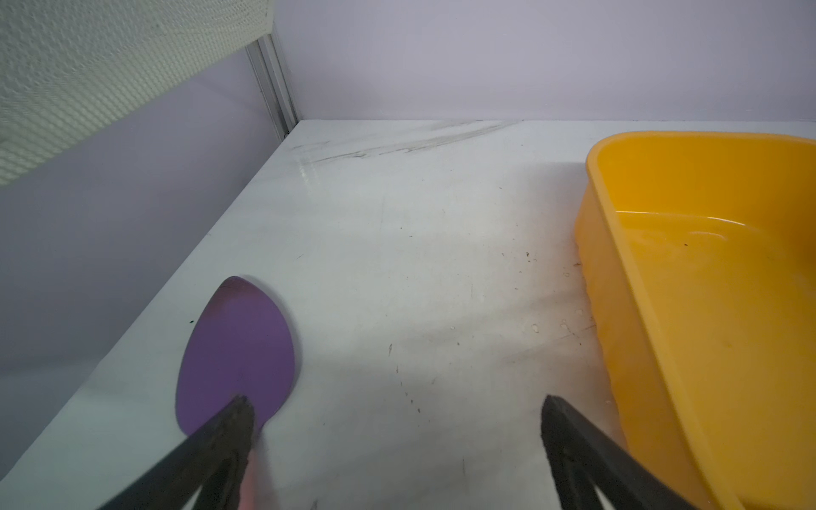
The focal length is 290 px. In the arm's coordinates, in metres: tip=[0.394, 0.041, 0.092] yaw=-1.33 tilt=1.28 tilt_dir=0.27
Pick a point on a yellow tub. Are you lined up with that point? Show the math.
Yellow tub: pixel (695, 225)
Spot straight below the gripper: (413, 472)
Error right in the image ~ 0.228 m
Error up in the image ~ 0.139 m
Image right, in the arm's axes = (cos(yaw), sin(yaw)) = (cos(-1.33), sin(-1.33)) = (0.238, -0.971)
Image up, in the arm's axes = (-sin(yaw), cos(yaw)) = (0.971, 0.238)
Move = error right * image right + error up * image up = 0.228 * (0.238, -0.971) + 0.139 * (0.971, 0.238) = (0.189, -0.188) m
Target = tip + move = (0.394, 0.041) + (0.189, -0.188) = (0.583, -0.147) m
Length of the move = sqrt(0.189**2 + (-0.188)**2) = 0.267 m
Lined up (within 0.02 m)? 0.267 >= 0.02, so no
